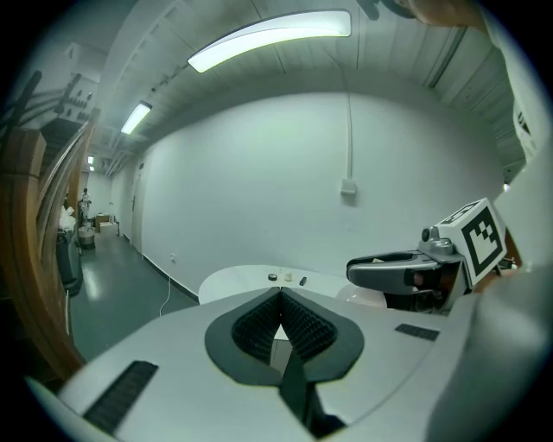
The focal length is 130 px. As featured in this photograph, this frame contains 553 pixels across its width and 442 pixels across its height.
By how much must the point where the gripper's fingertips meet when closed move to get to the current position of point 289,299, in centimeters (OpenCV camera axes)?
(0.1, 0.3, -2.3)

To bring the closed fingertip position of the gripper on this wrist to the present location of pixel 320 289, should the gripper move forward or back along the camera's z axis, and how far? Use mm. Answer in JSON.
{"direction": "forward", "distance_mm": 493}

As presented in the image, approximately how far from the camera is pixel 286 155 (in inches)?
35.35

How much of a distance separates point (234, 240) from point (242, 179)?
50.9 centimetres

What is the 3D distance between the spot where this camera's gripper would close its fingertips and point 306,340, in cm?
5.1

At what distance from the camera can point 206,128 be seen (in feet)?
4.03

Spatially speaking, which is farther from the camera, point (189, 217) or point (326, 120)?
point (189, 217)

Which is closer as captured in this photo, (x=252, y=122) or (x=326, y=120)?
(x=326, y=120)

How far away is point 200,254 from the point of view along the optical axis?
4.020 feet

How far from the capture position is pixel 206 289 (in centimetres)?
48.8

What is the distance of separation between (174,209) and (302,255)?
164.7cm

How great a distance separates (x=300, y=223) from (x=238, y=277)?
0.51 m

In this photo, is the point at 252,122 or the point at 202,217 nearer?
the point at 252,122

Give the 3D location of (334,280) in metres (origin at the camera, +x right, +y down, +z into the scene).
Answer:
(0.337, 0.352, 0.704)

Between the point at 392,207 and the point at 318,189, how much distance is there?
0.49 meters

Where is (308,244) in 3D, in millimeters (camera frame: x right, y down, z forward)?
(205, 151, 847)

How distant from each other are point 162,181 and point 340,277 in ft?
8.23

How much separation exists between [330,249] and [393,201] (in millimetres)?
510

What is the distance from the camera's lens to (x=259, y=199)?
0.97 metres

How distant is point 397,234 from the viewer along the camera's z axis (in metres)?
0.65

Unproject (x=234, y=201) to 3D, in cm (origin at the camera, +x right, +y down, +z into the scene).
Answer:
(-36.5, -17.3, 105.6)

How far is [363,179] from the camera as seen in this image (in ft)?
2.37

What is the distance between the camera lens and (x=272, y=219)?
0.94 m

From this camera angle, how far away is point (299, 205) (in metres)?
0.87

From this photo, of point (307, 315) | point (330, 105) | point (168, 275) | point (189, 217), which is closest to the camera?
point (307, 315)

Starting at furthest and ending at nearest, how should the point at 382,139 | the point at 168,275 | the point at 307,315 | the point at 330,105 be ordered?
the point at 168,275, the point at 330,105, the point at 382,139, the point at 307,315

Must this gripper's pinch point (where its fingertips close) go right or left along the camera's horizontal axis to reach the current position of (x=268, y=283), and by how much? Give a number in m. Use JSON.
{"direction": "left", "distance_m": 0.058}
